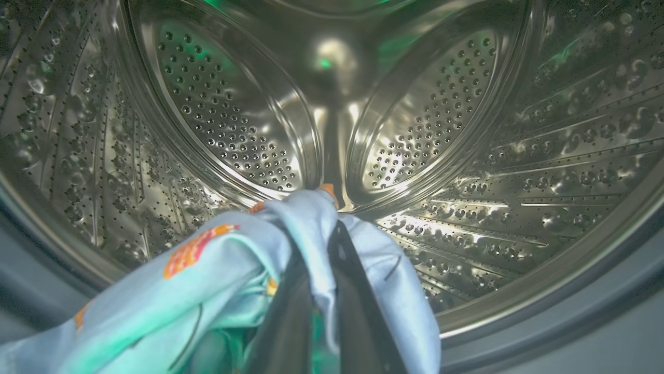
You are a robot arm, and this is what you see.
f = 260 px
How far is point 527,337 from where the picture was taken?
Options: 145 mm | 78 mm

145 mm

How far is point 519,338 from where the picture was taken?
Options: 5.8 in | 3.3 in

5.8 in

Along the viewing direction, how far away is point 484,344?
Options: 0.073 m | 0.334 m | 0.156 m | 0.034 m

0.156 m

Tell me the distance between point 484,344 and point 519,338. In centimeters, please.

2.0 cm

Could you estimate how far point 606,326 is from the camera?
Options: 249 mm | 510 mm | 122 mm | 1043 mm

122 mm

